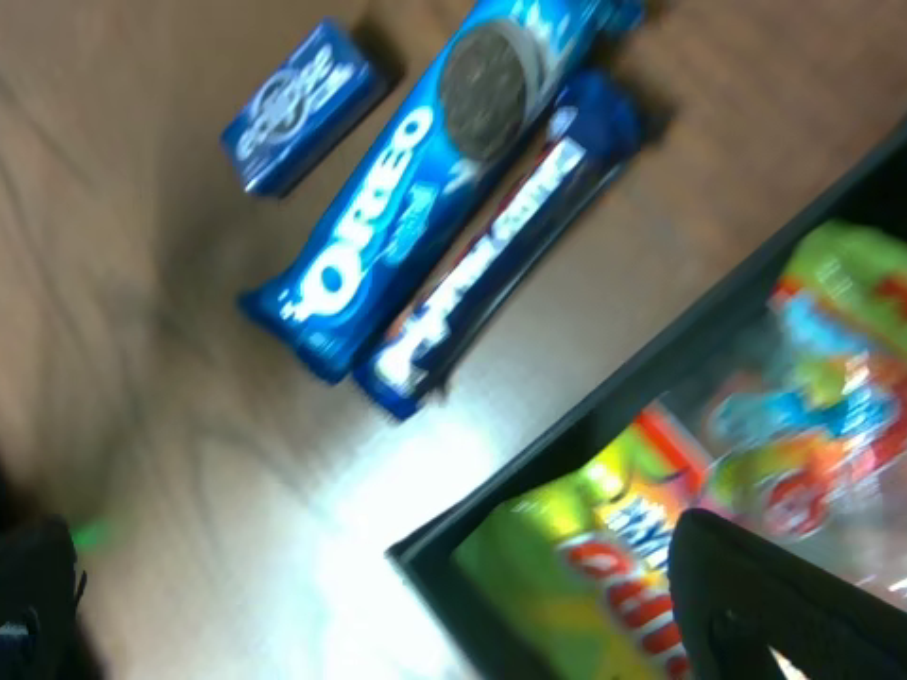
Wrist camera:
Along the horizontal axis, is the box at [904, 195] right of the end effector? Yes.
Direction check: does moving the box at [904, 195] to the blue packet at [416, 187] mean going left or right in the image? Left.
